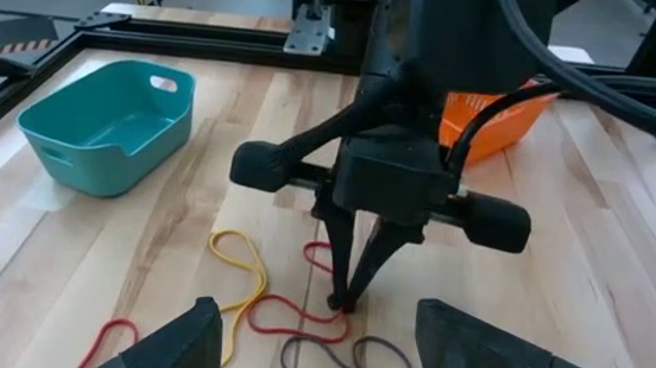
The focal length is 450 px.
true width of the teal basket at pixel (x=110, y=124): 16.4 cm
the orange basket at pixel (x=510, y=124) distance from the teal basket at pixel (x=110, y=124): 40.6 cm
